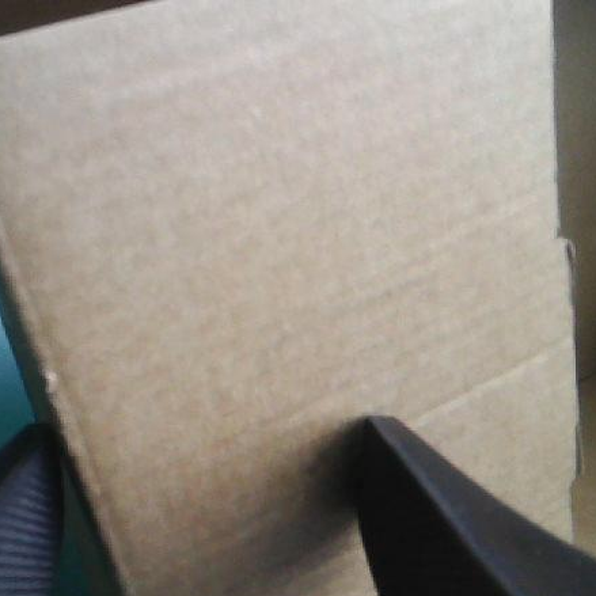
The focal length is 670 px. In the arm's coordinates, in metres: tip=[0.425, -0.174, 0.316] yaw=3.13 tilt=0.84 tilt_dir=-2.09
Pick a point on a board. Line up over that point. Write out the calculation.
Board: pixel (293, 245)
Spot straight below the gripper: (215, 468)
Offset right in the picture: about -0.001 m
Offset up in the picture: about 0.032 m
Picture right, in the arm's axes = (cos(yaw), sin(yaw)) = (cos(3.13), sin(3.13)) = (-1.000, 0.012)
Picture up, in the arm's axes = (-sin(yaw), cos(yaw)) = (-0.012, -1.000)
Move = offset right * picture right + offset up * picture up = -0.001 * (-1.000, 0.012) + 0.032 * (-0.012, -1.000) = (0.001, -0.032) m
Goal = tip + move = (0.425, -0.174) + (0.001, -0.032) = (0.426, -0.206) m
Distance to move = sqrt(0.001^2 + (-0.032)^2) = 0.032 m
Lined up already (within 0.02 m)? 0.032 >= 0.02, so no
